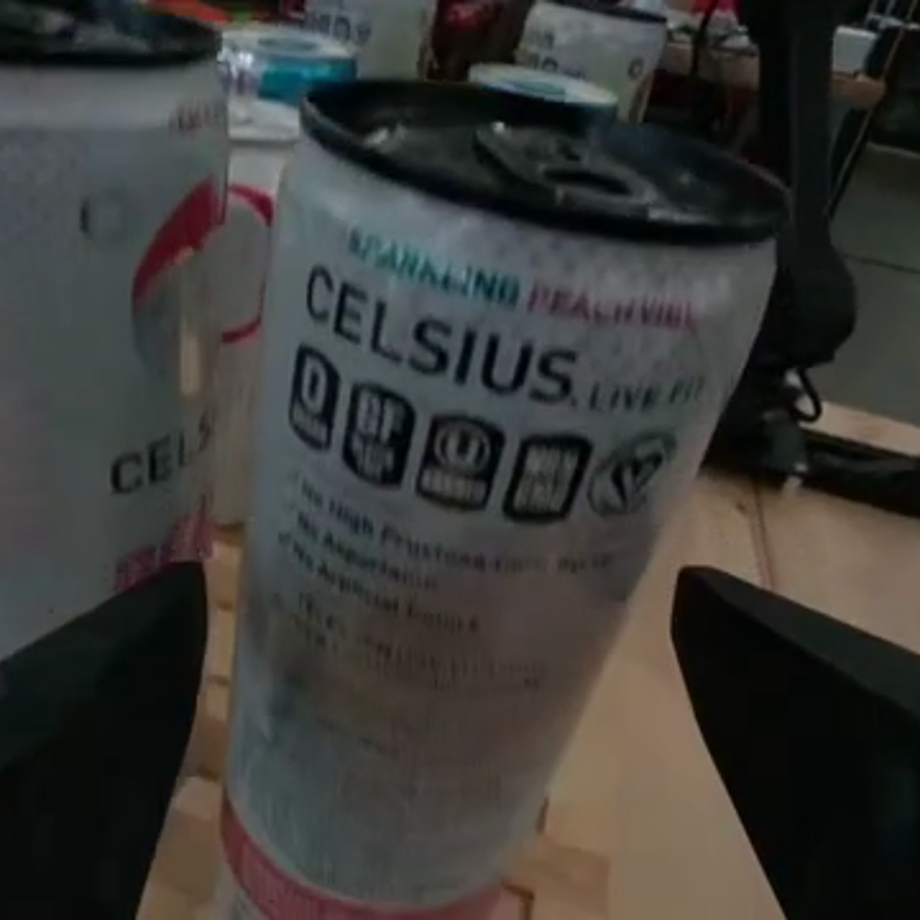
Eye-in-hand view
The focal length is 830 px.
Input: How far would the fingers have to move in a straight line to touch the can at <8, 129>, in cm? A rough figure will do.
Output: 8 centimeters
